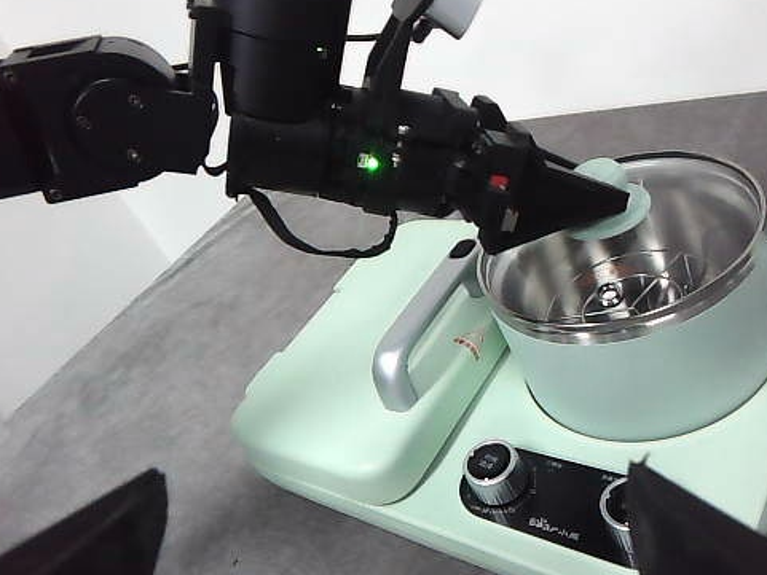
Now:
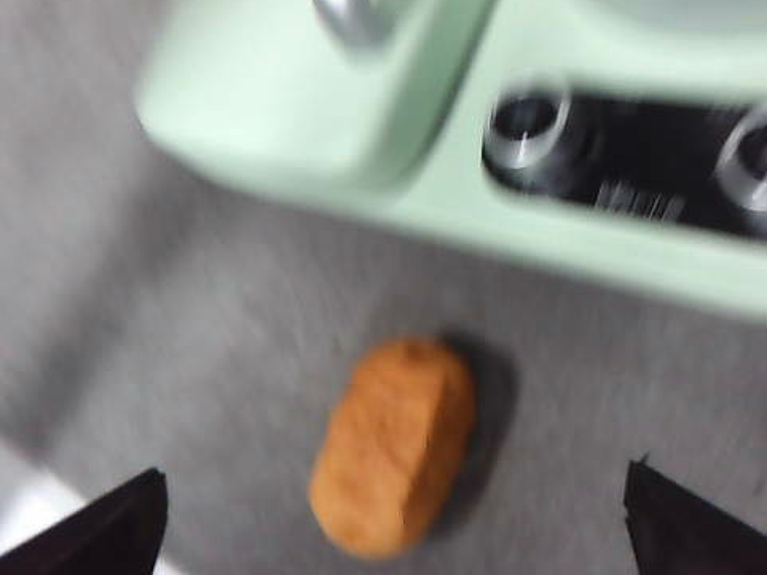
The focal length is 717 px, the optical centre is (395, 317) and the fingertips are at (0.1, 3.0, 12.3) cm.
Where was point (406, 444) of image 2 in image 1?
out of view
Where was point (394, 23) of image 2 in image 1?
[420, 396]
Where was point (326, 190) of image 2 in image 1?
[352, 498]
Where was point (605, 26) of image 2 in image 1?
[544, 419]
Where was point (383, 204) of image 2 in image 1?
[388, 512]
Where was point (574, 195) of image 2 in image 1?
[514, 521]
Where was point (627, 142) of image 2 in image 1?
[548, 491]
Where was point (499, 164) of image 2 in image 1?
[469, 494]
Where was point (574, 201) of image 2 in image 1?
[514, 524]
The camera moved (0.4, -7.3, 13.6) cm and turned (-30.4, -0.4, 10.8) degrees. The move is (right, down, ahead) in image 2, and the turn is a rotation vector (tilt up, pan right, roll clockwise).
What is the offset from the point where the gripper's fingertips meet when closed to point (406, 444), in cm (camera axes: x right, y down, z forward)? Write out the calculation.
In image 1: out of view, so can't triangulate
Depth ≈ 28.1 cm
Right of the camera = (x − centre x) × depth / focal length = (406 − 395) × 28.1 / 717 = 0.4 cm
Down from the camera = (y − centre y) × depth / focal length = (444 − 317) × 28.1 / 717 = 5.0 cm
Offset = (right, down, depth) − fingertips = (0.4, 5.0, 28.1) − (0.1, 3.0, 12.3) = (0.3, 2.0, 15.8) cm
Is that point where the fingertips would close? no
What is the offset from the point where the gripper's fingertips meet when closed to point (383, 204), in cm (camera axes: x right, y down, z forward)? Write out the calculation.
In image 1: (388, 512)
Lens distortion: small
Corrected for the turn = (388, 512) rotated by (30.4, 0.4, -10.8) degrees = (393, 122)
Shift in y = 122 − 204 = -82 px
Pixels from centre = 122 − 317 = -195 px
Depth = (focal length × move down − pixels from centre × move ahead) / shift = (717 × (-7.3) − (-195) × 13.6) / (-82) = (-5234.1 − (-2652)) / (-82) = -2582.1 / (-82) = 31.5 cm
Right of the camera = (x − centre x) × depth / focal length = (383 − 395) × 31.5 / 717 = -0.5 cm
Down from the camera = (y − centre y) × depth / focal length = (204 − 317) × 31.5 / 717 = -5.0 cm
Offset = (right, down, depth) − fingertips = (-0.5, -5.0, 31.5) − (0.1, 3.0, 12.3) = (-0.6, -8.0, 19.2) cm
Is that point where the fingertips would close? no
